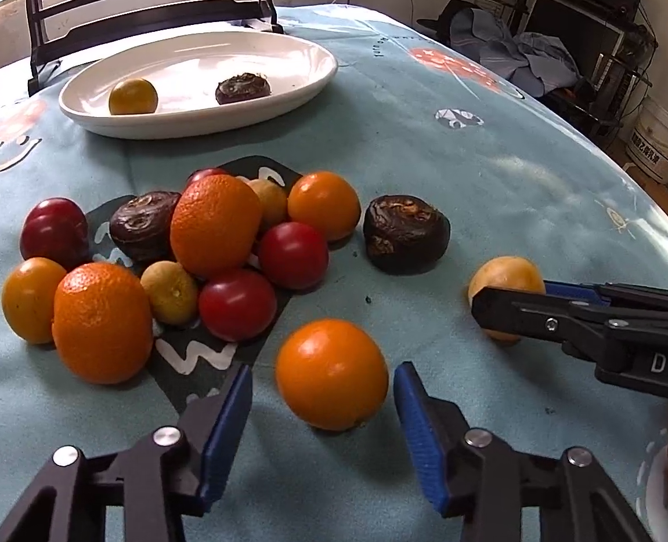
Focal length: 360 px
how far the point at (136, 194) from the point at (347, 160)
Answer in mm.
It comes to 138 mm.
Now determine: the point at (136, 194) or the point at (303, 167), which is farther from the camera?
The point at (303, 167), it's more distant.
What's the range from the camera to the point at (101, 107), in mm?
It's about 246 mm away.
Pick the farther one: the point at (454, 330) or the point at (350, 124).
My answer is the point at (350, 124).
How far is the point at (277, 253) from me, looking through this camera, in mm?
Looks like 148 mm.
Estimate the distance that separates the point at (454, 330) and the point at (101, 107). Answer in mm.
I get 329 mm.
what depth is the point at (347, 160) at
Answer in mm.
I'd estimate 232 mm.
